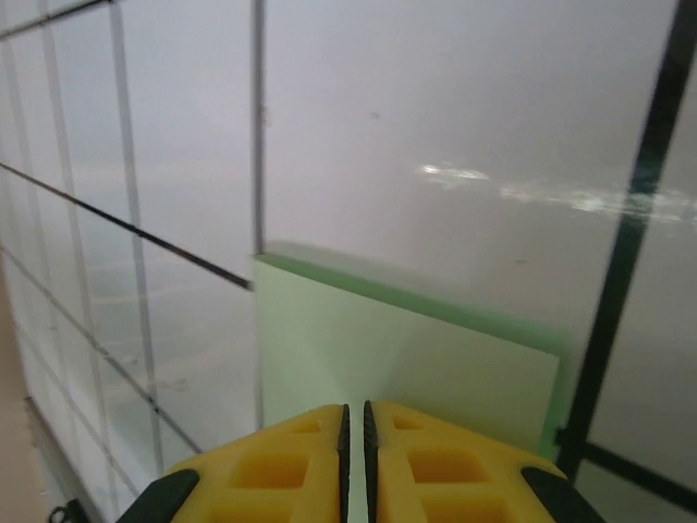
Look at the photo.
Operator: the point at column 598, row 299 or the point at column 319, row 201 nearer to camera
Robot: the point at column 598, row 299
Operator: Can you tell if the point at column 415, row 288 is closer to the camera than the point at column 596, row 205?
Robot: no
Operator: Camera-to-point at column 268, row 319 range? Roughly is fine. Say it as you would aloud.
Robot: fourteen centimetres
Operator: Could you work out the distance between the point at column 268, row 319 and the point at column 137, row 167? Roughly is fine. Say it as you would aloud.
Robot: eleven centimetres
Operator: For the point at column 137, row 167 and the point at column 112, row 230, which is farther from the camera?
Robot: the point at column 112, row 230
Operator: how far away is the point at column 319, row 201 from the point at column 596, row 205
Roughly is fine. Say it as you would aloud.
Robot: seven centimetres
